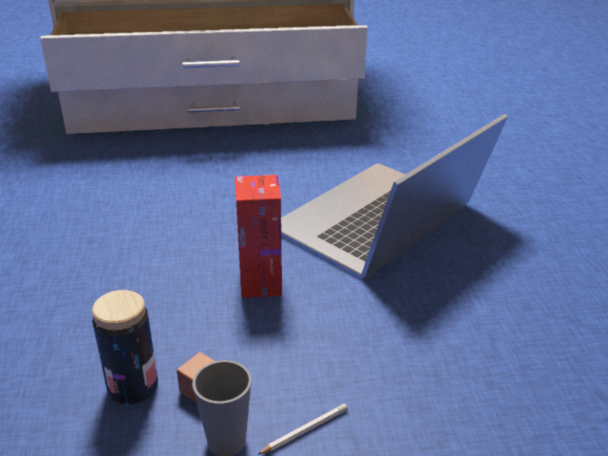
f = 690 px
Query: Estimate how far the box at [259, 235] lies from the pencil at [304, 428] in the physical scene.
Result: around 30.0 centimetres
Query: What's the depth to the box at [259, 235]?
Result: around 103.8 centimetres
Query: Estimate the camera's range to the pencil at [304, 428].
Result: around 87.4 centimetres
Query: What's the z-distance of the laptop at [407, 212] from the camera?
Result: around 110.1 centimetres
